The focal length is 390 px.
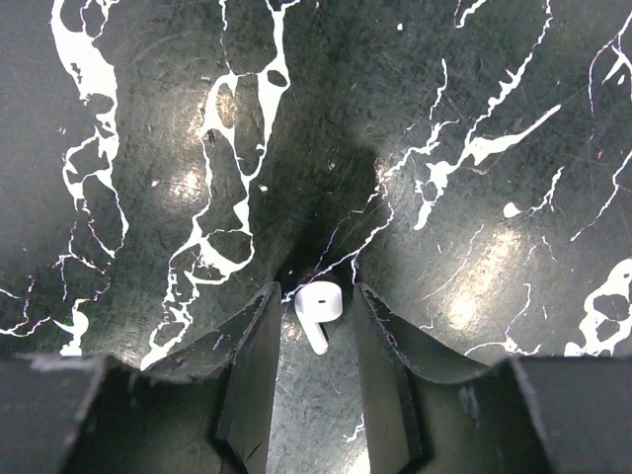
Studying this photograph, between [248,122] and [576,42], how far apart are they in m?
0.11

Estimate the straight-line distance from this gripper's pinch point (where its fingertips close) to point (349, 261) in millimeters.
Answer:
17

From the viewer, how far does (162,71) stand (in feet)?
0.42

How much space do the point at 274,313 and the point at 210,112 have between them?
0.237 ft

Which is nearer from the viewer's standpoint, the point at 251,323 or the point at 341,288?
the point at 251,323

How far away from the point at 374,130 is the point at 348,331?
7.9 cm

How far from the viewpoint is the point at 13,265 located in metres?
0.15

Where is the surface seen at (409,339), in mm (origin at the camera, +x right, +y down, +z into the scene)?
(21, 23, 90)

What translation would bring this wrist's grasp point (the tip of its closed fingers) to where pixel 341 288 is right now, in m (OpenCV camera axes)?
(0.010, -0.001, 0.003)

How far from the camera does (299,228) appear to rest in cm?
14.6

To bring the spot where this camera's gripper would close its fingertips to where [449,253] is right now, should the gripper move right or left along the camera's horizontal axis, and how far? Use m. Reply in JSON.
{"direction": "right", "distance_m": 0.052}

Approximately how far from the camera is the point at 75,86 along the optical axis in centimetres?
13.0

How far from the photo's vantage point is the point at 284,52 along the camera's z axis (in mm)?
128

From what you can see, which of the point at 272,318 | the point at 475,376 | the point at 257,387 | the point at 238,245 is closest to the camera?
the point at 475,376

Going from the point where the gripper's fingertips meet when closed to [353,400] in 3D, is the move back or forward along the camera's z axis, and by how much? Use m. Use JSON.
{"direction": "forward", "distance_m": 0.019}

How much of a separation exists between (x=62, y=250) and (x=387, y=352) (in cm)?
13.3

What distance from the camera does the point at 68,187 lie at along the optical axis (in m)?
0.14

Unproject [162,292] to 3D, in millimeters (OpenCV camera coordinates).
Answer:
(-62, 20, 152)

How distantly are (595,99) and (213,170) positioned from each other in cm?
13.7

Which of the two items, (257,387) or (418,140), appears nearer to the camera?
(257,387)

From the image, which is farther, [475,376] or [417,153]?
[417,153]

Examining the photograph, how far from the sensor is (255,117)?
0.439 ft

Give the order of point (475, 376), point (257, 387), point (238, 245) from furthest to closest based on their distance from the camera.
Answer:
point (238, 245) > point (257, 387) > point (475, 376)

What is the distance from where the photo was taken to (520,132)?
0.14 metres

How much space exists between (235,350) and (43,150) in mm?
111

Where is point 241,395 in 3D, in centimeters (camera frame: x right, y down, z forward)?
(-1.5, 3.0, 7.6)

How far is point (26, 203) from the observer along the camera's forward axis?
14.2cm
